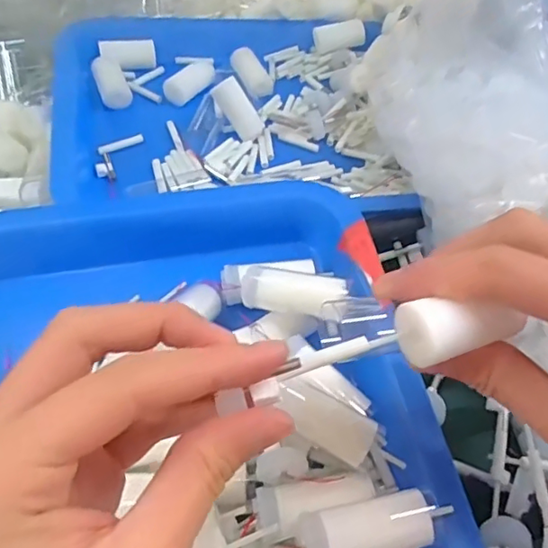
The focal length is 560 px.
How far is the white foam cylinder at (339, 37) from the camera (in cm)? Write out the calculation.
Endpoints: (313, 42), (364, 29)
True size ≈ 4.4 cm
Apparent size = √((364 - 313)² + (42 - 29)²) = 53 px
Distance from the camera = focal length · true size / apparent size = 560 · 4.4 / 53 = 46.5 cm
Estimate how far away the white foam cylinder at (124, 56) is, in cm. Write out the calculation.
Endpoints: (99, 55), (156, 53)
True size ≈ 4.3 cm
Apparent size = √((156 - 99)² + (55 - 53)²) = 57 px
Distance from the camera = focal length · true size / apparent size = 560 · 4.3 / 57 = 42.2 cm
